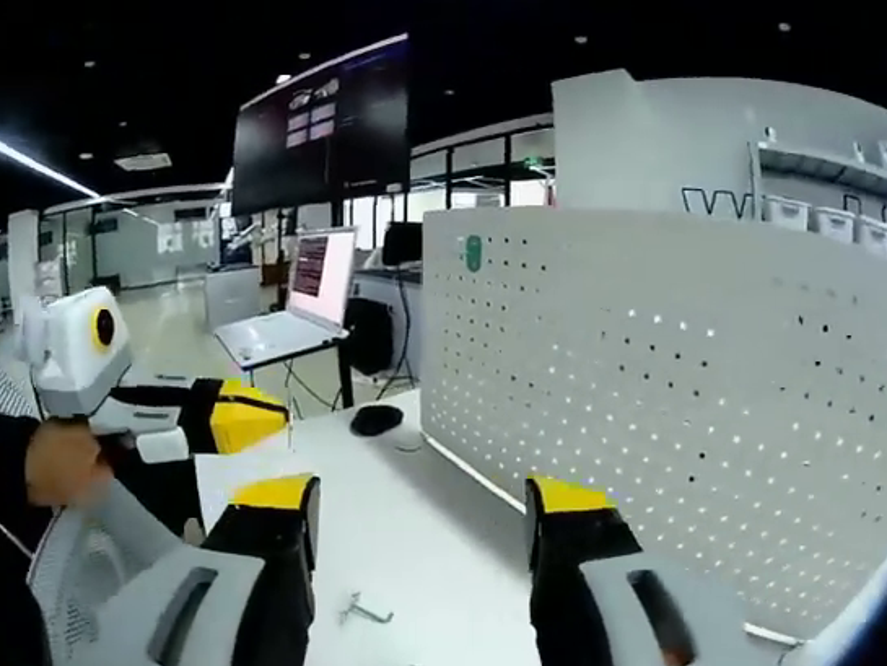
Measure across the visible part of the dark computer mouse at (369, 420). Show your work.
Physical size ≈ 8.9 cm
Opposite edges: (352, 420), (401, 420)
Apparent size = 401 - 352 = 49 px
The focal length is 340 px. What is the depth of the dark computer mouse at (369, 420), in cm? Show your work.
Distance from the camera = focal length * physical size / apparent size = 340 * 8.9 / 49 = 61.8 cm
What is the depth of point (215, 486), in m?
0.402
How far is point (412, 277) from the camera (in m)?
2.699
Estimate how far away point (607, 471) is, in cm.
28.3
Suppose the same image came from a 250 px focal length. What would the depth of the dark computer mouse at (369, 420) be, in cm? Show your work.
Distance from the camera = focal length * physical size / apparent size = 250 * 8.9 / 49 = 45.4 cm
